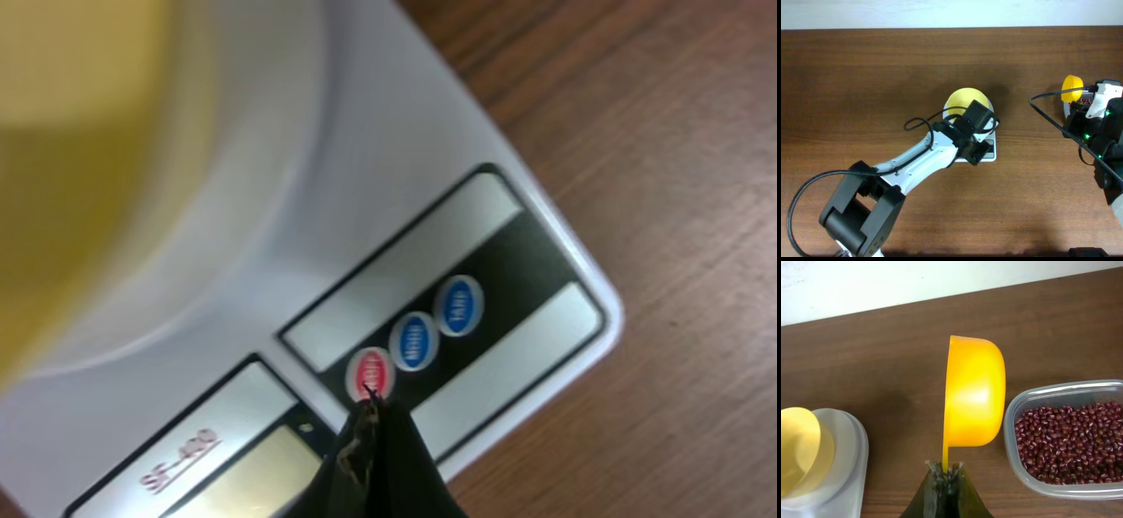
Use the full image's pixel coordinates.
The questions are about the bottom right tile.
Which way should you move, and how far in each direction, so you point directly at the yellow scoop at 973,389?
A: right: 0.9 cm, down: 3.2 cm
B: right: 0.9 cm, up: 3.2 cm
B
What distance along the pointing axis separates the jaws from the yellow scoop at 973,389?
1.3 cm
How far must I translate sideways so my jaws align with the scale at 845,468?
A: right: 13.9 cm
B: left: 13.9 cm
B
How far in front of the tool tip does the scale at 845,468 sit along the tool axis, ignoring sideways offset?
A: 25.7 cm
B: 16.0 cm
B
